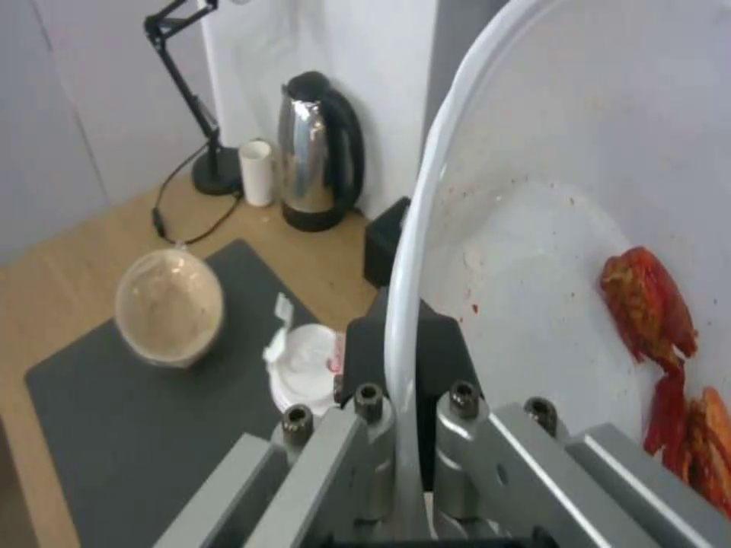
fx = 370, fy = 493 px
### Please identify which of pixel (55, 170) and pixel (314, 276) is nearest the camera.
Pixel (314, 276)

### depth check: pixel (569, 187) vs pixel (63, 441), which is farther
Pixel (63, 441)

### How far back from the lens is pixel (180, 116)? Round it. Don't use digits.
One hundred twenty-seven centimetres

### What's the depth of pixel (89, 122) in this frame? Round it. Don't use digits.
One hundred twelve centimetres

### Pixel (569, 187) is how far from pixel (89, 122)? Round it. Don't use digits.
One hundred thirty-seven centimetres

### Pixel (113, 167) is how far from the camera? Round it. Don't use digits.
One hundred twenty-one centimetres

